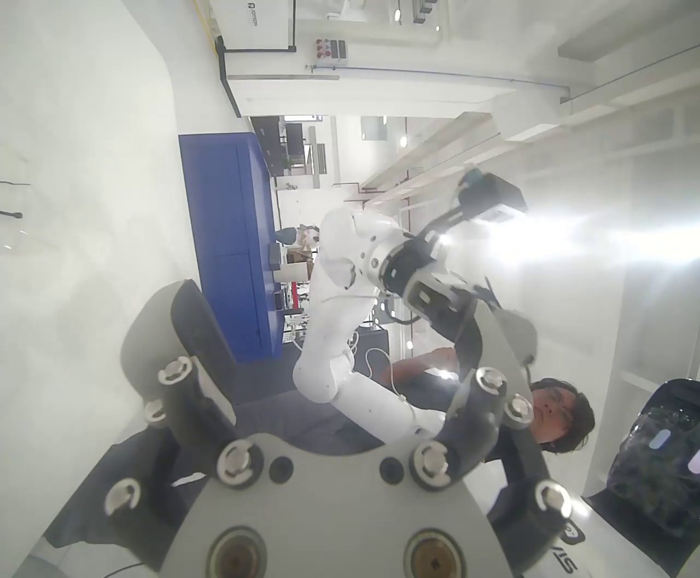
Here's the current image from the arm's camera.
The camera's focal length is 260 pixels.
In this image, the depth of the spot at pixel (213, 233) is roughly 0.68 m.
For the spot at pixel (416, 207) versus the spot at pixel (525, 50), closer to the camera is the spot at pixel (525, 50).
Looking at the spot at pixel (101, 198) and the spot at pixel (181, 64), the camera sits closer to the spot at pixel (101, 198).
In this photo, of the spot at pixel (523, 79) and the spot at pixel (401, 155), the more distant one is the spot at pixel (401, 155).
A string stretched from the spot at pixel (213, 233) to the spot at pixel (181, 64) would measure 2.78 m.
The segment joining the spot at pixel (401, 155) and the spot at pixel (416, 207) has a length of 1.41 m.
